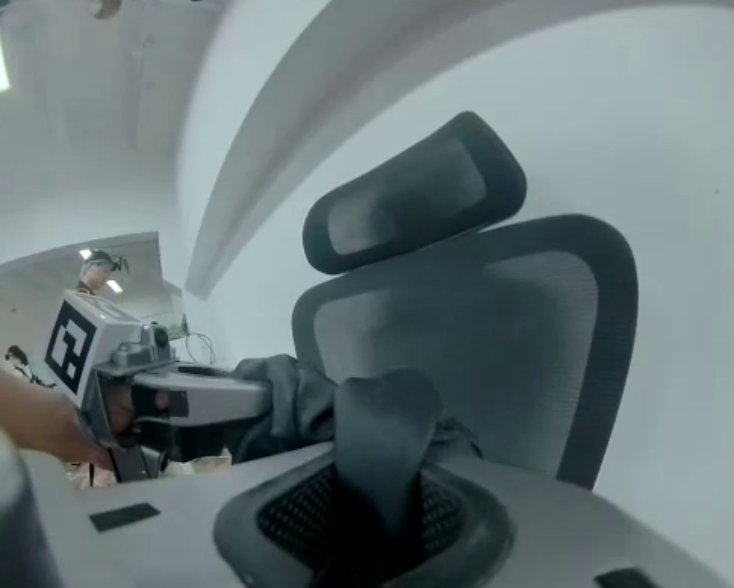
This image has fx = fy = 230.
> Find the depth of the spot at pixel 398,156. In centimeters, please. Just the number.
35.5
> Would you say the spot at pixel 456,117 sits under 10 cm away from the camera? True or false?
False.
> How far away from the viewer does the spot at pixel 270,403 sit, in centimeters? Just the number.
15.1
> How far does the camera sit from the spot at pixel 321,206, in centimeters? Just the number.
40.0
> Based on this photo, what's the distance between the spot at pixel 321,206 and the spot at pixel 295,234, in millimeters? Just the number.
238
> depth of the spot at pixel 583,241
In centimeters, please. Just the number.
17.7
